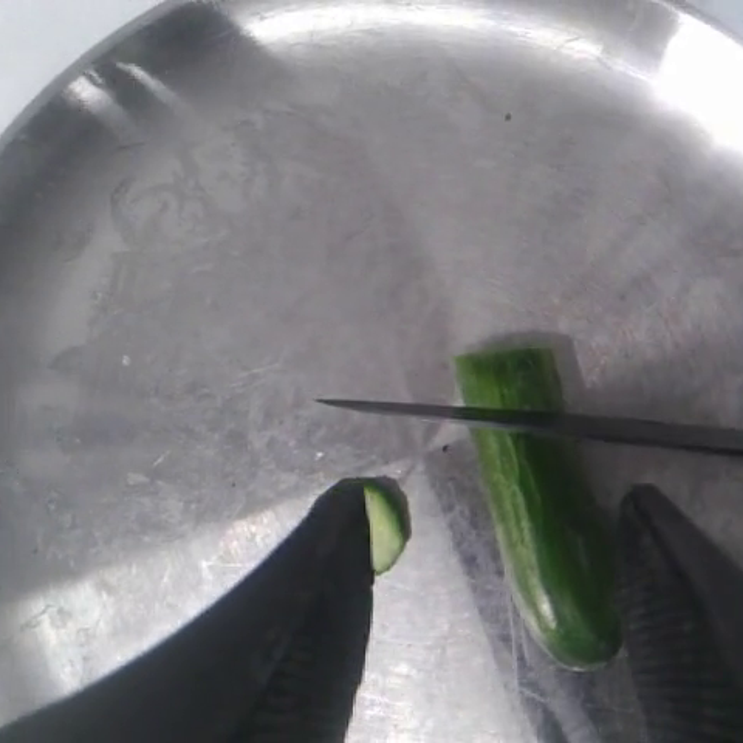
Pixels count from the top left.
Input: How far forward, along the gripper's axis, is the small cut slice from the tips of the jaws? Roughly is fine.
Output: 57 millimeters
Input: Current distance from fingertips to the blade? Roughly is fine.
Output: 81 millimeters
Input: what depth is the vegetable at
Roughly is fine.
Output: 176 millimeters
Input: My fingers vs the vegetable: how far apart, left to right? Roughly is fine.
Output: Right by 11 millimeters
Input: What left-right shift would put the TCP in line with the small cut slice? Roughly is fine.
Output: Left by 25 millimeters
